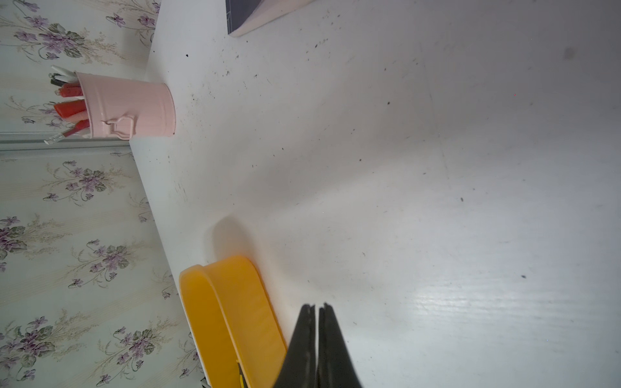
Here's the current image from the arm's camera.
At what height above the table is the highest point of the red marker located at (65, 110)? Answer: 14.1 cm
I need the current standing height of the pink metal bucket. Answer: 10.8 cm
